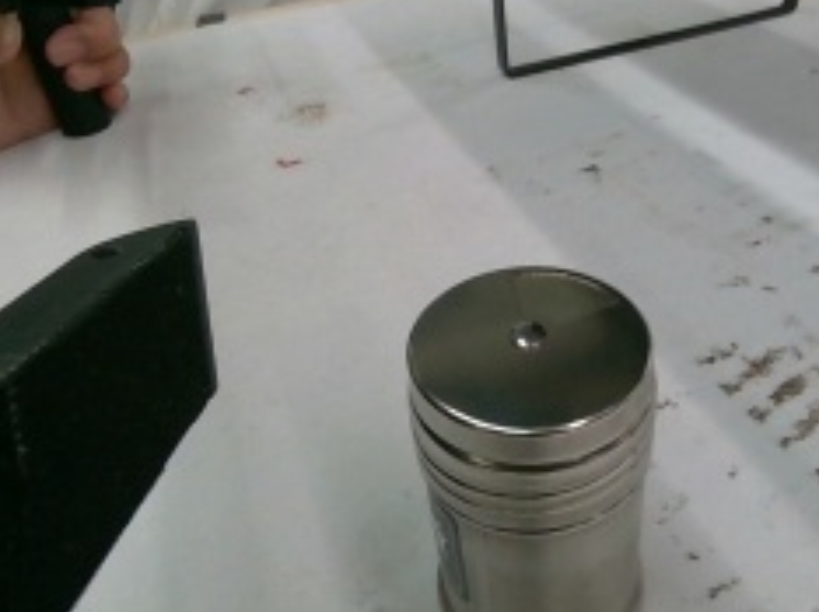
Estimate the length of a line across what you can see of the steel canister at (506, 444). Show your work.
Physical size ≈ 3.7 cm
Endpoints: (418, 444), (649, 444)
Size in the image = 649 - 418 = 231 px
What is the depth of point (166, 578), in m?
0.177
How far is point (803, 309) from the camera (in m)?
0.243
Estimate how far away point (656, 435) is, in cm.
20.3
